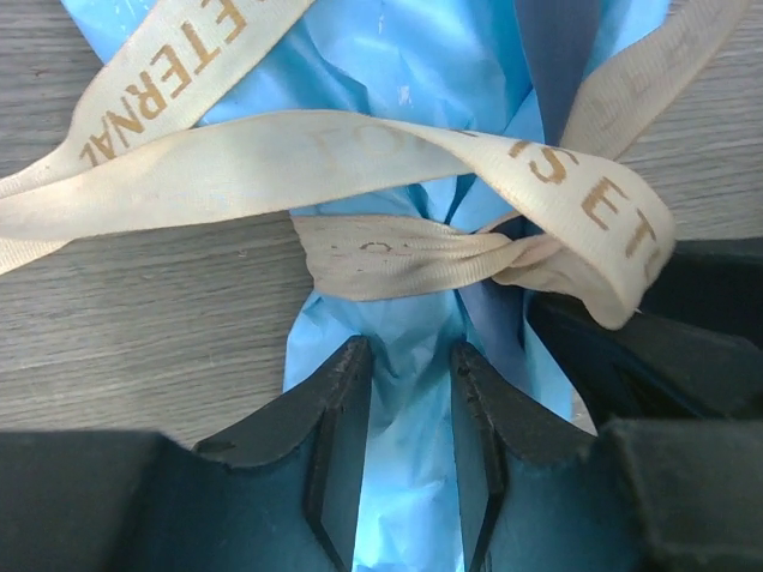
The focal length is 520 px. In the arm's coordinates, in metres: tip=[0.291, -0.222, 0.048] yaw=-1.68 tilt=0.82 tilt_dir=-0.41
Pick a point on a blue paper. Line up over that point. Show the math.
Blue paper: pixel (414, 60)
Spot straight below the gripper: (407, 353)
Gap right in the picture ≈ -0.004 m
Gap up in the picture ≈ 0.075 m
Picture right, in the arm's axes = (cos(yaw), sin(yaw)) = (cos(-1.68), sin(-1.68)) = (-0.109, -0.994)
Picture up, in the arm's axes = (-sin(yaw), cos(yaw)) = (0.994, -0.109)
Move = gap right × picture right + gap up × picture up = -0.004 × (-0.109, -0.994) + 0.075 × (0.994, -0.109) = (0.075, -0.004) m
Target = tip + move = (0.291, -0.222) + (0.075, -0.004) = (0.366, -0.226) m
Distance to move = √(0.075² + (-0.004)²) = 0.075 m
Lined up before the move (within 0.02 m)? 0.075 ≥ 0.02, so no
